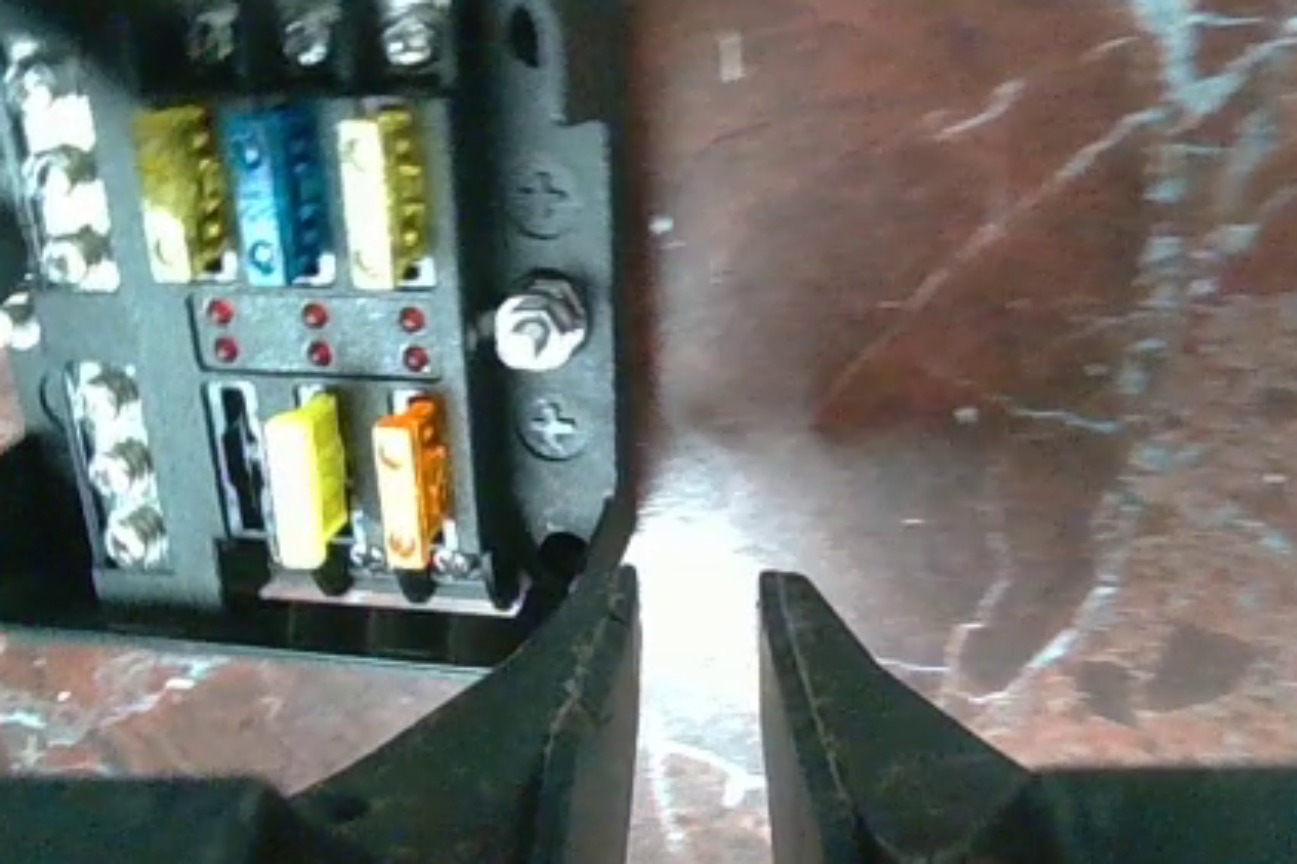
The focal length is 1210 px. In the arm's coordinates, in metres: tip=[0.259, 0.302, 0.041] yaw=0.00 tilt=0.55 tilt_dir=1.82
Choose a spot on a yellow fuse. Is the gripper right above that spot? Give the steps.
Yellow fuse: pixel (305, 441)
Spot straight below the gripper: (697, 499)
Error right in the picture ≈ -0.044 m
Error up in the picture ≈ 0.018 m
Picture right, in the arm's axes = (cos(yaw), sin(yaw)) = (cos(0.00), sin(0.00)) = (1.000, 0.000)
Picture up, in the arm's axes = (-sin(yaw), cos(yaw)) = (0.000, 1.000)
Move = error right × picture right + error up × picture up = -0.044 × (1.000, 0.000) + 0.018 × (0.000, 1.000) = (-0.044, 0.018) m
Goal = tip + move = (0.259, 0.302) + (-0.044, 0.018) = (0.215, 0.320) m
Distance to move = √((-0.044)² + 0.018²) = 0.048 m
Lined up (within 0.02 m)? 0.048 ≥ 0.02, so no
